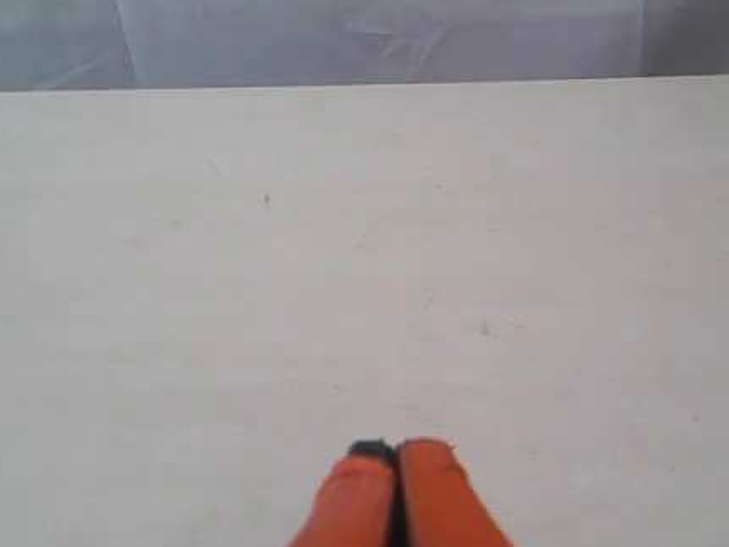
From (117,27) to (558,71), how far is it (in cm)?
40.2

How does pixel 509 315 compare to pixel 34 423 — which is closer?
pixel 34 423

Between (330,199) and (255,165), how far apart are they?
71mm

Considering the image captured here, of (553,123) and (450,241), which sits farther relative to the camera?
(553,123)

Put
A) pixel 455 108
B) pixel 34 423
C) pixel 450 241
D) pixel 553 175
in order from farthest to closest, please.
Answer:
1. pixel 455 108
2. pixel 553 175
3. pixel 450 241
4. pixel 34 423

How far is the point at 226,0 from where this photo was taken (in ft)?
2.443

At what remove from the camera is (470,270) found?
45.3 centimetres

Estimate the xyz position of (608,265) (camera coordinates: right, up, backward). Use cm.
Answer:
(13.4, 0.5, -45.1)

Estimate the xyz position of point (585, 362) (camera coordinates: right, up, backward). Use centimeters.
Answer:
(10.5, -4.2, -39.0)

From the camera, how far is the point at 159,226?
0.504 m

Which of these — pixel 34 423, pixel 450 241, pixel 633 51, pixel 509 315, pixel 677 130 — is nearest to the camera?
pixel 34 423

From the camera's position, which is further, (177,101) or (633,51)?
(633,51)

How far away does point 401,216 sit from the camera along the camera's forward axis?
1.650 feet

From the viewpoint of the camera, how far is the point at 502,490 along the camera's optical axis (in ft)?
1.090

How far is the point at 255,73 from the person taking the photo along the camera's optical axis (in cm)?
78.1

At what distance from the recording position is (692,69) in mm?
744

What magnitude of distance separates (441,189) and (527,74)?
282 millimetres

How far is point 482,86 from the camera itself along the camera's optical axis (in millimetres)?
649

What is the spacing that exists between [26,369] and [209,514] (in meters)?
0.135

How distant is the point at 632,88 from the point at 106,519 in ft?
1.617

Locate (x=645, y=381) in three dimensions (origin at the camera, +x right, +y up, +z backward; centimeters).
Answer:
(12.9, -5.0, -37.7)

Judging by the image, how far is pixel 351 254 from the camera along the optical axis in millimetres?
471

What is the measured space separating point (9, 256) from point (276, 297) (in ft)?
0.531
